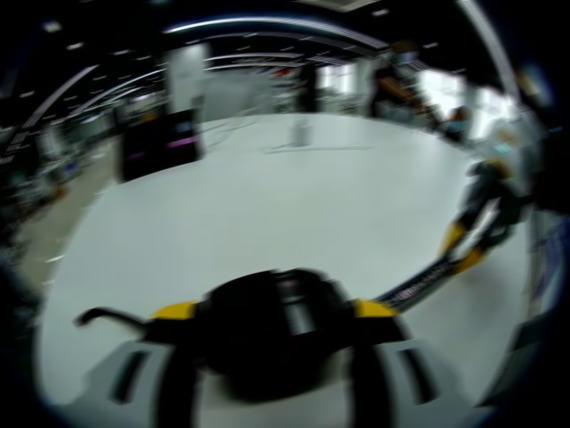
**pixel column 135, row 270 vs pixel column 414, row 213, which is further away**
Pixel column 414, row 213

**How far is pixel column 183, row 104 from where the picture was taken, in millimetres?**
3301 mm

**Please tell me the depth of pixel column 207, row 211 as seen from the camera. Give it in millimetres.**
258 mm

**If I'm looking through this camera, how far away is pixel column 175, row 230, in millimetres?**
227 mm

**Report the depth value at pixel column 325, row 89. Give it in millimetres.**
4472 mm

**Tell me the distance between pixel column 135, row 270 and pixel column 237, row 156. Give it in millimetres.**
336 mm

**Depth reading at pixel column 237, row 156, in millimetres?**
425 mm

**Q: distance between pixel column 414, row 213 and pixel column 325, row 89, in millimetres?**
5708 mm

